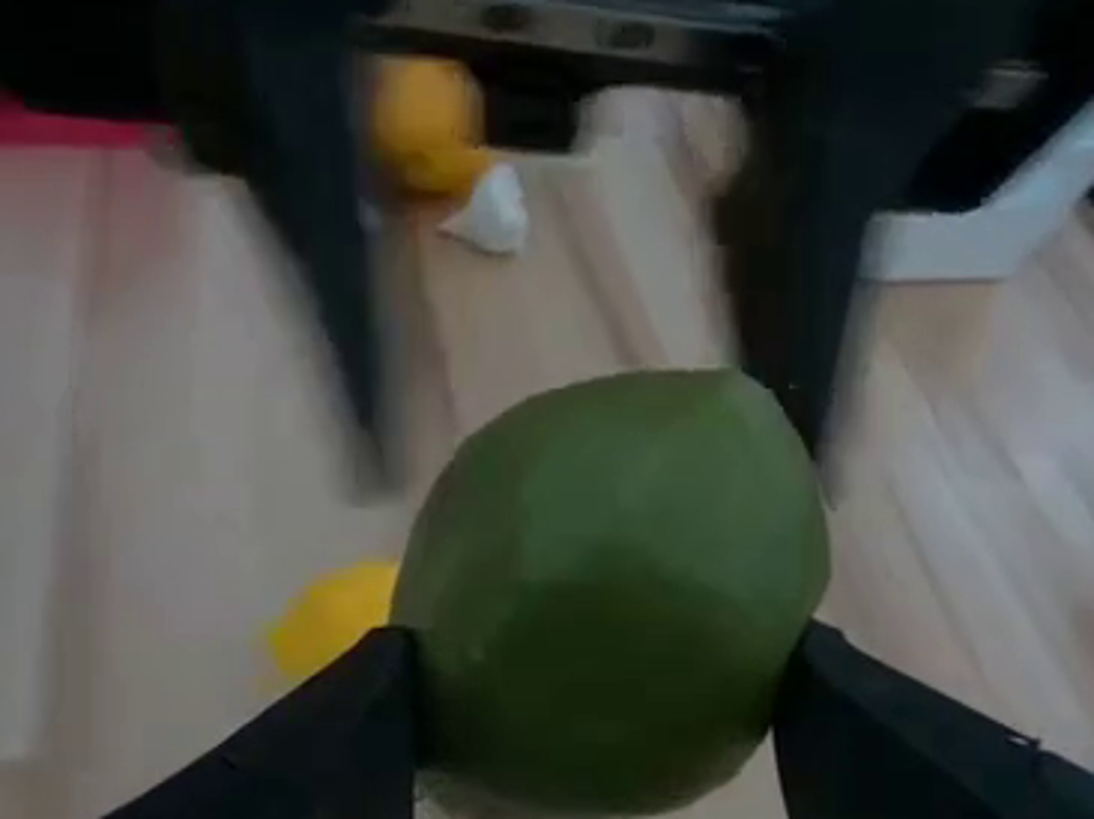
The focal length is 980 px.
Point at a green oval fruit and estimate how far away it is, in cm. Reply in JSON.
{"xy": [611, 581], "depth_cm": 9.0}
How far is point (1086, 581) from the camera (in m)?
0.37
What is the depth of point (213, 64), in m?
0.13
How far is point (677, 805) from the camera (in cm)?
10.4
